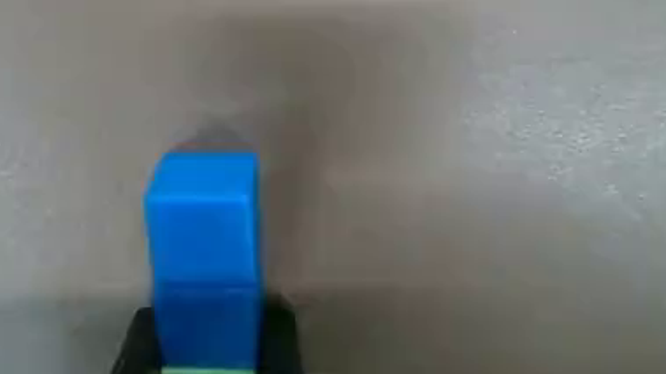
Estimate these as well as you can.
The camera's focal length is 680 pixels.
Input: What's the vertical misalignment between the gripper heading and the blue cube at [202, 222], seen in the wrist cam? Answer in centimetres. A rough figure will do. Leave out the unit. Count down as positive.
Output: -4
